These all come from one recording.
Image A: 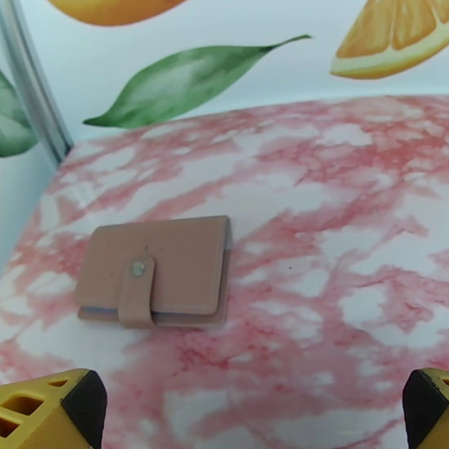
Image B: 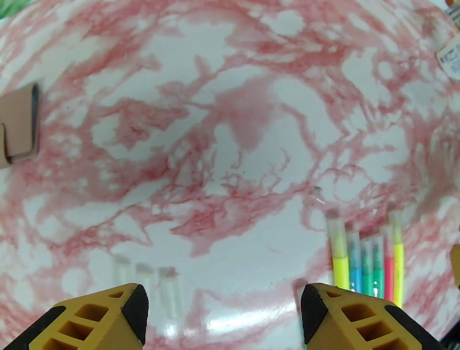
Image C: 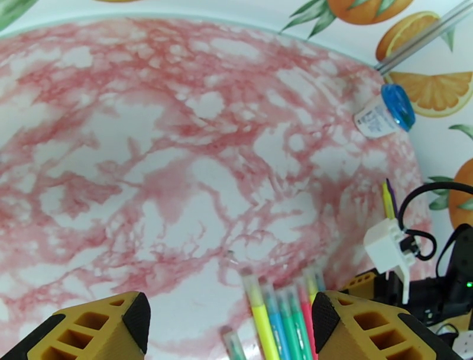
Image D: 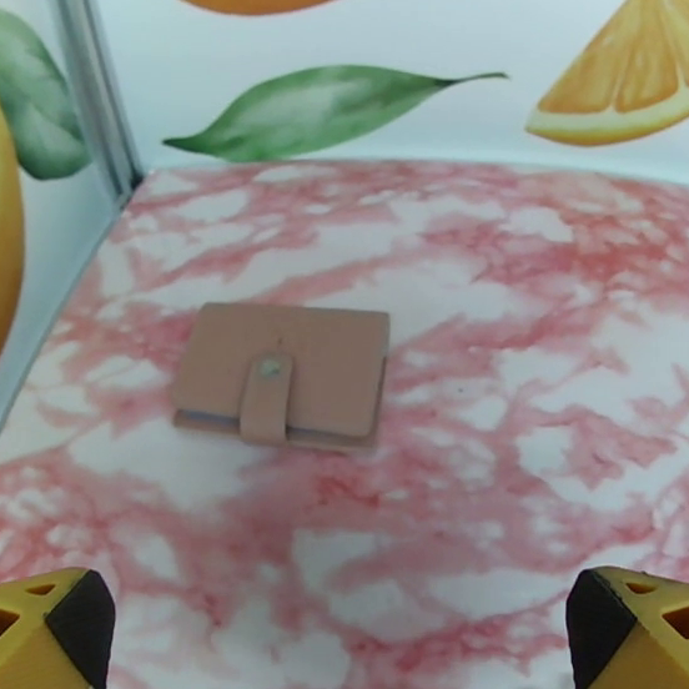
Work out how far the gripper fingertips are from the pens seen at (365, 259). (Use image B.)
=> roughly 170 mm
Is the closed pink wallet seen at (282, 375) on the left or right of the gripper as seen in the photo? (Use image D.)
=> That's left.
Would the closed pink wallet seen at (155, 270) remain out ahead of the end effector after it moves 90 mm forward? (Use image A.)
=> yes
